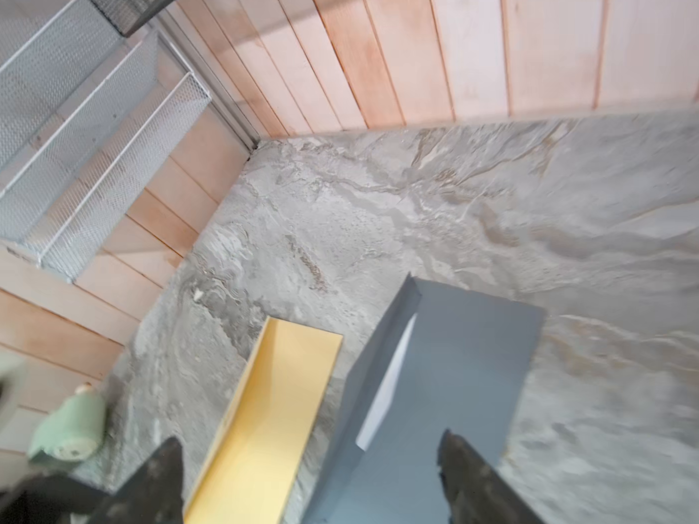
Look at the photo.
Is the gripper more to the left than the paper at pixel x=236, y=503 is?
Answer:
no
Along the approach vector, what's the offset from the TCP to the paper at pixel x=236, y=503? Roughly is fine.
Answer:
approximately 12 cm
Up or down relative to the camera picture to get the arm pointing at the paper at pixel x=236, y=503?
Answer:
down
